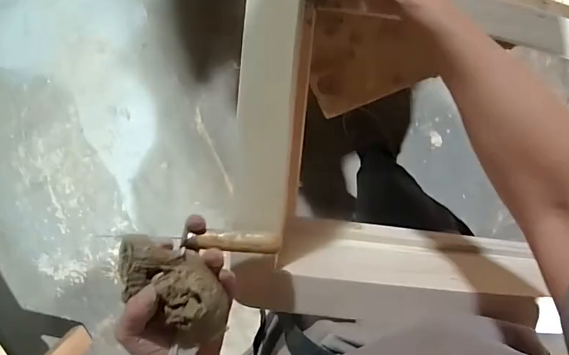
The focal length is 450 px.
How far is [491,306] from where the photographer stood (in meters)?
0.416

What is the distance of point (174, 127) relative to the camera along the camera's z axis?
139.3 cm

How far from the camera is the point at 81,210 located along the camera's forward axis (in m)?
1.501

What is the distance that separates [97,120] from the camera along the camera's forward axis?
140.8 centimetres

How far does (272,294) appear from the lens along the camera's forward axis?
1.403 feet

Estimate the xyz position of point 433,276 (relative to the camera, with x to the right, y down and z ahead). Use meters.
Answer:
(0.153, 0.101, 0.436)

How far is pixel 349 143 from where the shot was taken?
52.62 inches

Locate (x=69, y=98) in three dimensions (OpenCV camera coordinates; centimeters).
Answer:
(-75.0, -29.1, 142.6)

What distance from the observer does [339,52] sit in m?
0.501

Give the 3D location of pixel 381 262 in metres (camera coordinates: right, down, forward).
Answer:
(0.102, 0.089, 0.458)

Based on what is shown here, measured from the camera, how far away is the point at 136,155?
1.413 metres

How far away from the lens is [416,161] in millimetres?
1313
